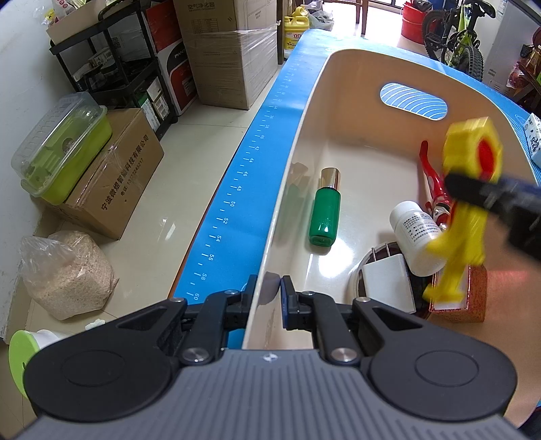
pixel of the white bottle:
(418, 234)
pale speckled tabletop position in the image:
Not in the image
